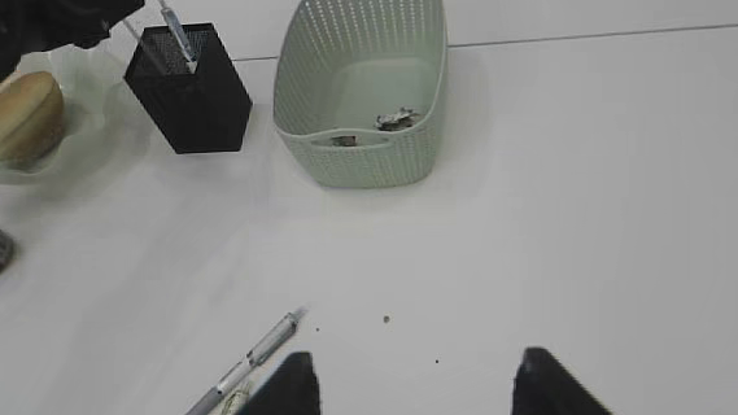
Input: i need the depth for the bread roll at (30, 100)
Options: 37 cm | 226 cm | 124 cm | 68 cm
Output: 68 cm
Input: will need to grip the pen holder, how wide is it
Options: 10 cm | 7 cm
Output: 10 cm
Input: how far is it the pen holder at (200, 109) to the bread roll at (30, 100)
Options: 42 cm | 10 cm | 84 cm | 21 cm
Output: 21 cm
